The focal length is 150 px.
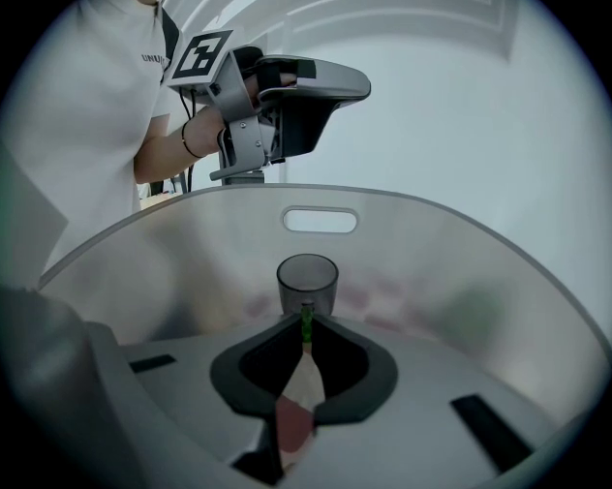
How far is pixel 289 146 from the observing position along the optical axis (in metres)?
0.139

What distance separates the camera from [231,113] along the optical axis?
88mm

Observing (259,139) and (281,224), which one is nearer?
(259,139)

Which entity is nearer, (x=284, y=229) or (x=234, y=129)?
(x=234, y=129)

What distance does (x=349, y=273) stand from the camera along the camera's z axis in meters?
0.183

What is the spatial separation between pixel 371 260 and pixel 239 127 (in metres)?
0.197

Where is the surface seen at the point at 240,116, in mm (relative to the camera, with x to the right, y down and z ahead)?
(-55, -106, 93)

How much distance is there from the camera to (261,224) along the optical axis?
15.4cm

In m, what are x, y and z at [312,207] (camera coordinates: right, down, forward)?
(0.006, -0.037, 0.143)

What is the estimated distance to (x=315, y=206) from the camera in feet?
0.468

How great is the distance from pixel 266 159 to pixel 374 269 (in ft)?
0.577

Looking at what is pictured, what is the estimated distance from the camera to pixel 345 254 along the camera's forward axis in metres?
0.169

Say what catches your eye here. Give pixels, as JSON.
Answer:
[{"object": "cup", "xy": [308, 279]}]

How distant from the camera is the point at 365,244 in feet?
0.527

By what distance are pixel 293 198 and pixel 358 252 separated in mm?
96

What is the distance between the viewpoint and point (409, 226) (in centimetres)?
14.0

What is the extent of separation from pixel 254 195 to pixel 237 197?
0.057 feet
